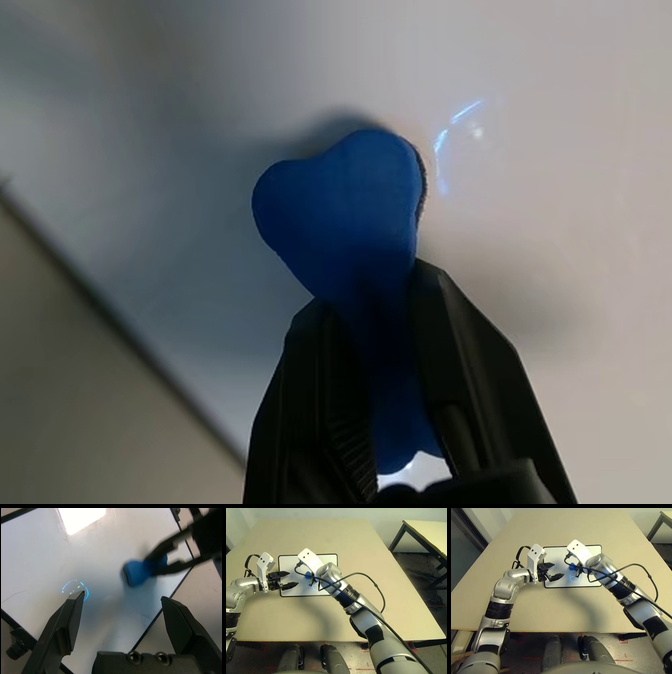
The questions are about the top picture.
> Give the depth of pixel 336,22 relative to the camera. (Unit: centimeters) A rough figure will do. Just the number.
12
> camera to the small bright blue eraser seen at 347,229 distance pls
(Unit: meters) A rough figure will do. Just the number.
0.11
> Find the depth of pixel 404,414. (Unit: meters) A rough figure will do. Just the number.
0.12
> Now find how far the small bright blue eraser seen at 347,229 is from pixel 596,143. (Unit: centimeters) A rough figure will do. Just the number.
5
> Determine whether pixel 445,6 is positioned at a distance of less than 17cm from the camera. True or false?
true
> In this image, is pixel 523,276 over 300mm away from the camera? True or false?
false
